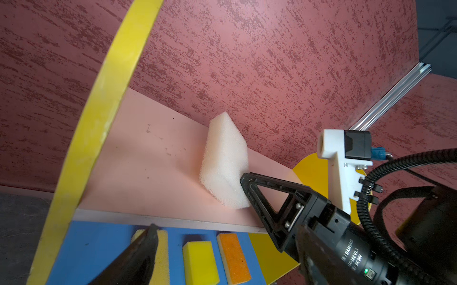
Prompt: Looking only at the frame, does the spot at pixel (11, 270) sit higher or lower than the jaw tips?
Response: lower

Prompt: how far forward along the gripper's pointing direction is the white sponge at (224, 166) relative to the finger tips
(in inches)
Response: 3.5 in

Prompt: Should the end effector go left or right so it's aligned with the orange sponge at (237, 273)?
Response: right

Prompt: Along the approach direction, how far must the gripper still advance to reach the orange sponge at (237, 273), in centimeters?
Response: 16.7 cm

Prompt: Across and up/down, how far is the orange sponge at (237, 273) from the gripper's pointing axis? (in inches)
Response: 1.2 in to the right and 15.2 in down

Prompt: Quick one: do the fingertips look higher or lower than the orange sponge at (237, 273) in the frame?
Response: higher

